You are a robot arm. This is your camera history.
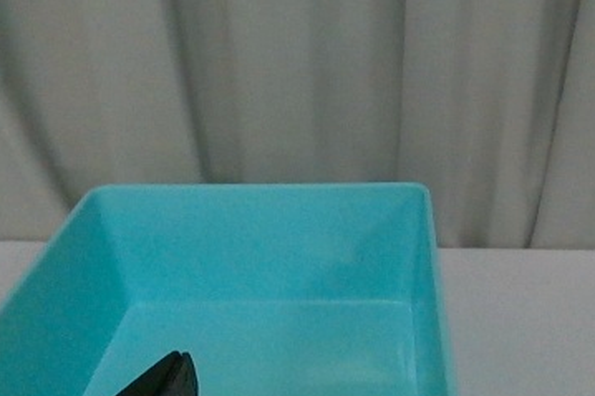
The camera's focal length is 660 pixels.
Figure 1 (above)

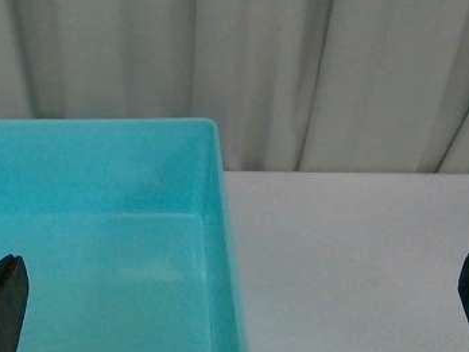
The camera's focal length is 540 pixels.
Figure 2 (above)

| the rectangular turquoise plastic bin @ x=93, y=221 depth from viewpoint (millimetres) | 509 |
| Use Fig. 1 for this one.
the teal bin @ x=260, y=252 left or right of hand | left |
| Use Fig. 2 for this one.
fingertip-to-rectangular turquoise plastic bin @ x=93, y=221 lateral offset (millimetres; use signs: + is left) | 96 |
